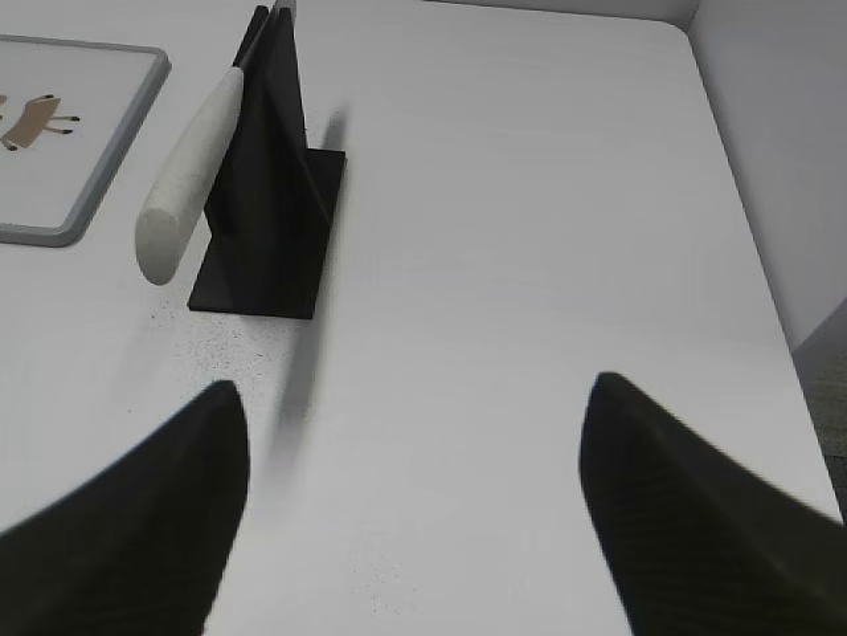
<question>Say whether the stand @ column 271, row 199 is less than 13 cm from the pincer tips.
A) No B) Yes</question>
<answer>A) No</answer>
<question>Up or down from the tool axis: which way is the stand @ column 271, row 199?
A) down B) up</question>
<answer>A) down</answer>
